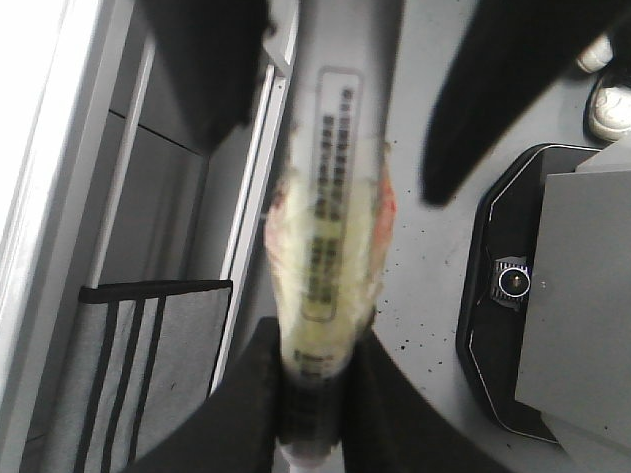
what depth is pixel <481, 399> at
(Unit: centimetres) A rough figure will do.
Depth: 94 centimetres.

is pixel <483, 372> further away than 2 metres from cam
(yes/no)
no

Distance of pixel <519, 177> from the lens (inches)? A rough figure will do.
That's 36 inches.

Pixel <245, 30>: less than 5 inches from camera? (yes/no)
yes

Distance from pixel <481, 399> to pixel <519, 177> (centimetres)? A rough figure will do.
Estimated: 42 centimetres.

